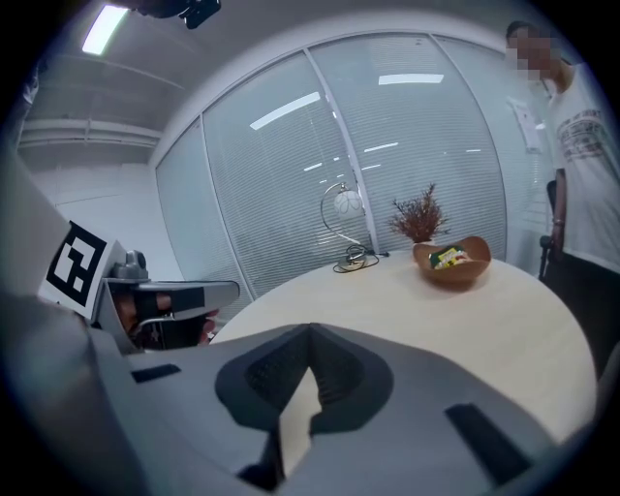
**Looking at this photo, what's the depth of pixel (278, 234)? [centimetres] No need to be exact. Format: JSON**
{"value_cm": 102}

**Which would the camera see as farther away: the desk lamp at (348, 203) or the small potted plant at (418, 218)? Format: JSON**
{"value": "desk lamp"}

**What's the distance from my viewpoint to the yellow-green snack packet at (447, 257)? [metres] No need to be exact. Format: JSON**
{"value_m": 0.38}

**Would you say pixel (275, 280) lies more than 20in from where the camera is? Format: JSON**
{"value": true}

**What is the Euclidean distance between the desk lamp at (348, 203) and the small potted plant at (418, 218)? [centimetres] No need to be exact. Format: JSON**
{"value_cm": 28}

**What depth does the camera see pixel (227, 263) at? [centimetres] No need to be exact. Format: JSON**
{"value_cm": 121}

